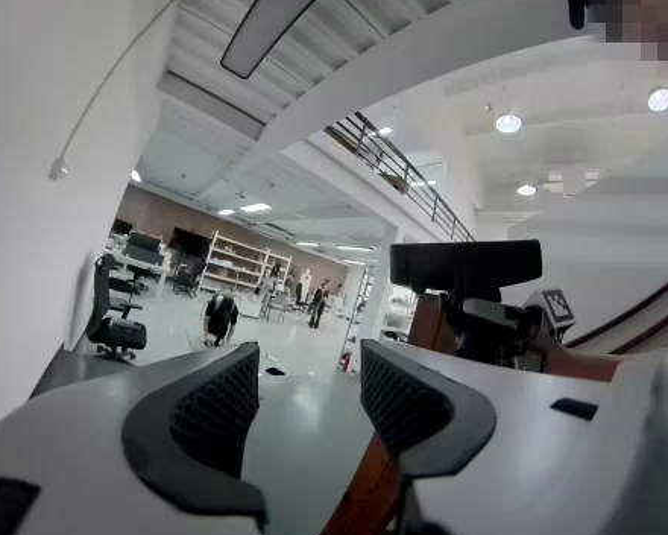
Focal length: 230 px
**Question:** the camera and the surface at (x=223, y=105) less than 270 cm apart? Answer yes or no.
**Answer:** Yes.

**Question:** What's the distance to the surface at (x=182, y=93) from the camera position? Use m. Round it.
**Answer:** Its depth is about 1.37 m.

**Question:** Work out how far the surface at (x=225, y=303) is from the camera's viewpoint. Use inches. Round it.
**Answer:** That's 115 in.

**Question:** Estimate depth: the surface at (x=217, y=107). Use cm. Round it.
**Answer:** It's roughly 160 cm from the lens.

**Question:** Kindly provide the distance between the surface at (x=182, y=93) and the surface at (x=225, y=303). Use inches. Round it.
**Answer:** About 99 in, straight-line.

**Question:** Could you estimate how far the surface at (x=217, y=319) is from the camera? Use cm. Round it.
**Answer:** The surface at (x=217, y=319) sits about 292 cm away.

